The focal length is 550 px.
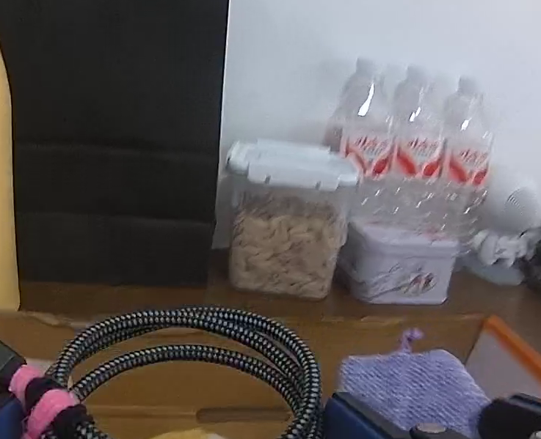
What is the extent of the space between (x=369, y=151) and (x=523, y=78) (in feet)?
0.836

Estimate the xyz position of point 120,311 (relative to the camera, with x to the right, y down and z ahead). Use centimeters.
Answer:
(-12.8, 7.9, 45.2)

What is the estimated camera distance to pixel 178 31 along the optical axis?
44.3 centimetres

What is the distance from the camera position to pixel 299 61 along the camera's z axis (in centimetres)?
58.5

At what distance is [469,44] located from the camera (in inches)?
24.05

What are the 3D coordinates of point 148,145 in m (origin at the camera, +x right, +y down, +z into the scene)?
(-0.105, -0.066, 0.470)

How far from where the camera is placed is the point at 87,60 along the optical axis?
445 mm

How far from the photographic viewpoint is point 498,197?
61.7 cm

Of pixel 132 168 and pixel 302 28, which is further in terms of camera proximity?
pixel 302 28

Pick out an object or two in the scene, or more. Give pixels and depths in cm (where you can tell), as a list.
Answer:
- open cardboard box (492, 366): 33.4 cm
- cereal container (287, 224): 49.3 cm
- tin (401, 268): 52.4 cm
- coiled black braided cable (180, 407)
- black paper bag (114, 107): 45.8 cm

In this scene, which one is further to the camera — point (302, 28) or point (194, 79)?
point (302, 28)

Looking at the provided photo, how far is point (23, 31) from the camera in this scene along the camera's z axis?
431mm

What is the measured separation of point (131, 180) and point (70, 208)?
62 mm

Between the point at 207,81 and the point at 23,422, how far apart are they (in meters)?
0.375

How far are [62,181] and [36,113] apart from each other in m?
0.066

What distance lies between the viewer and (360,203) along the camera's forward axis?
57.9 cm

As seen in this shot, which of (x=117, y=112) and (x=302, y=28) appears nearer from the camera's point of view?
(x=117, y=112)

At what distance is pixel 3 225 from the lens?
0.378m
